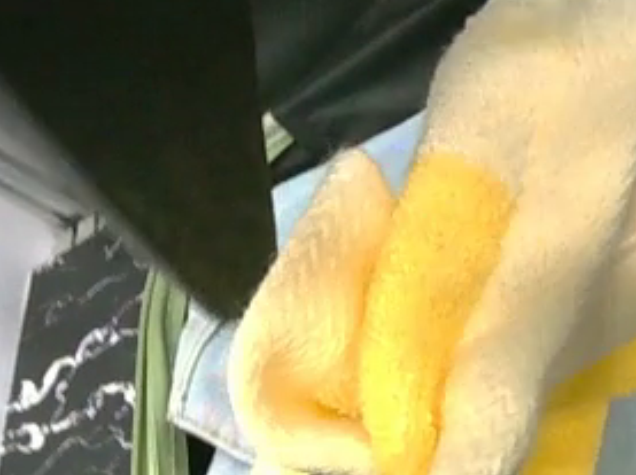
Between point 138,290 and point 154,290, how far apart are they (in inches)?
9.23

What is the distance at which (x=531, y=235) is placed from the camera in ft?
0.361

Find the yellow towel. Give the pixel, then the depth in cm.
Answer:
(540, 219), 11.1 cm

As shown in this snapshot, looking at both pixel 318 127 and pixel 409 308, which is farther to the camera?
pixel 318 127

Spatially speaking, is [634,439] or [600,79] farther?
[634,439]

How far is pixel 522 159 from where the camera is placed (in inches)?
4.52

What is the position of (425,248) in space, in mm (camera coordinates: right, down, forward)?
(13, 1, 108)

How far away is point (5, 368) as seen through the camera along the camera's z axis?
0.712 m

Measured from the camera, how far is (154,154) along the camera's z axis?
128 mm

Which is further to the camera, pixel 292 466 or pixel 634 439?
pixel 634 439

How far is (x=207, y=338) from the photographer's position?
359 millimetres

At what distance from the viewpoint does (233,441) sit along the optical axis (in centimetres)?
32.7

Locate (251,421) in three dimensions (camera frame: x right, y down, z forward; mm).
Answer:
(-8, 21, 104)

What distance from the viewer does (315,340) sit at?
107mm

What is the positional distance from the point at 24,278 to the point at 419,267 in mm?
700

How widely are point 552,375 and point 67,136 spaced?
0.066 meters

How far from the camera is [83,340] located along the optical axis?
668mm

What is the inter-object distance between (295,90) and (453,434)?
350 millimetres
